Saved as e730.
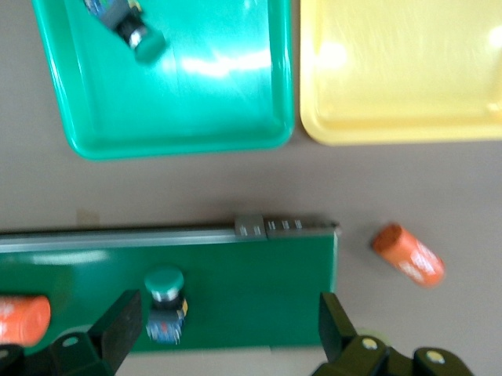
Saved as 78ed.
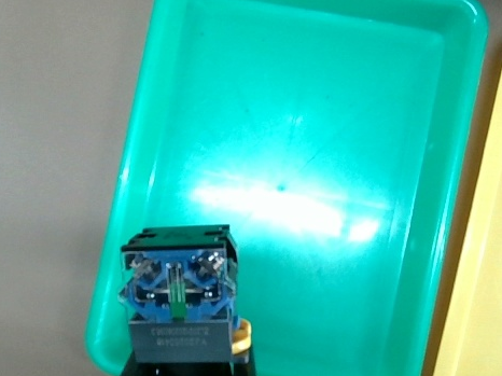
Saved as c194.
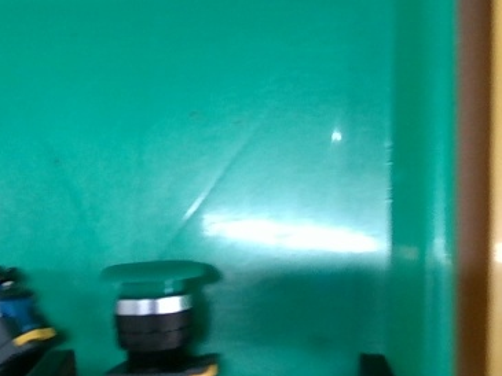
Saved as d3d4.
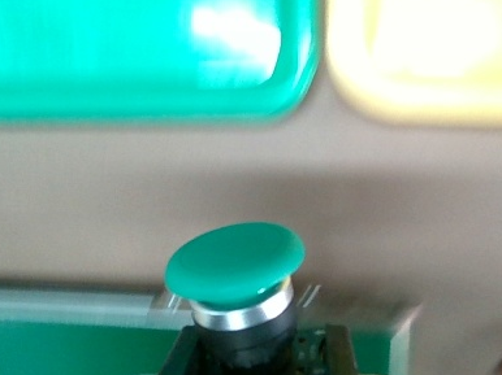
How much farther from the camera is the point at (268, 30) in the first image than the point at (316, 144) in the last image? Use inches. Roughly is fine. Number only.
2
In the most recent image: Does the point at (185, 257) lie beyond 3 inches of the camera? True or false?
True.
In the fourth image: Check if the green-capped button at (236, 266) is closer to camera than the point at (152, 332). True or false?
True.
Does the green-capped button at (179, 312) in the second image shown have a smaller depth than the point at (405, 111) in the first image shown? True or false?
True.
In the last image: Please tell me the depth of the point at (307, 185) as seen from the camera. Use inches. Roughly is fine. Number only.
11
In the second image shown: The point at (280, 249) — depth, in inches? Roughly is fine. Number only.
13
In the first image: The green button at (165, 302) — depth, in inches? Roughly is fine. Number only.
13
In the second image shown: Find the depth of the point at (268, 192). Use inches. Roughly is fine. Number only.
13
